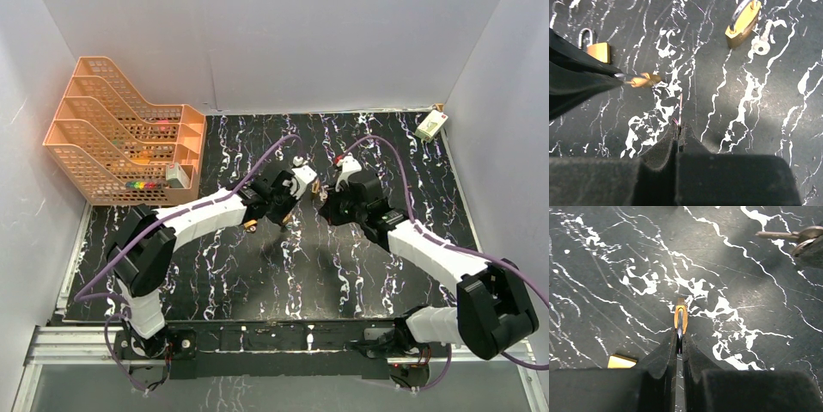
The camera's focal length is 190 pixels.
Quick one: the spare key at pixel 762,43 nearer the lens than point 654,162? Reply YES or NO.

NO

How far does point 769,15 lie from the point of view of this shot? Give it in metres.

0.23

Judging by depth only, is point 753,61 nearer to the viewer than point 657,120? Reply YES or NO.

YES

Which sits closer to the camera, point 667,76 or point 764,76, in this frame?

point 764,76

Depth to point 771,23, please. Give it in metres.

0.22

